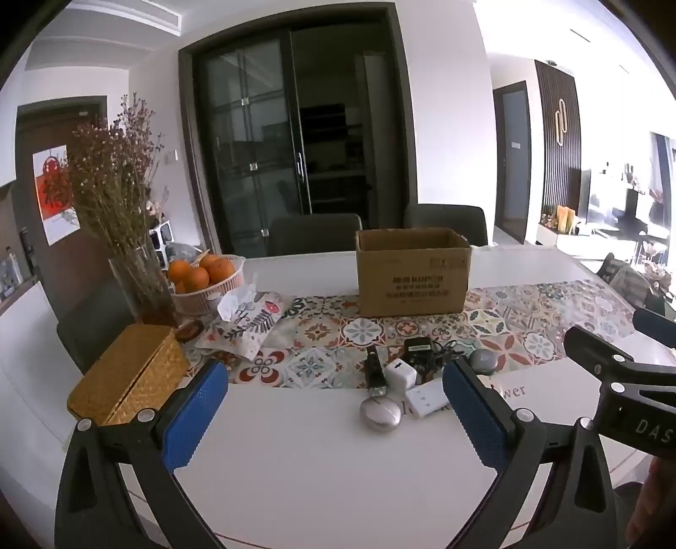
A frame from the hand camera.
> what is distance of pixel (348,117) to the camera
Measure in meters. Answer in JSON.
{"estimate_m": 1.56}
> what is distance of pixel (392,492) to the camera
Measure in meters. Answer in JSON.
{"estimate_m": 0.24}
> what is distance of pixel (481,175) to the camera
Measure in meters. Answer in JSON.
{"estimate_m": 1.44}
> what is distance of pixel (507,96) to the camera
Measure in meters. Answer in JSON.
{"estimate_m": 2.30}
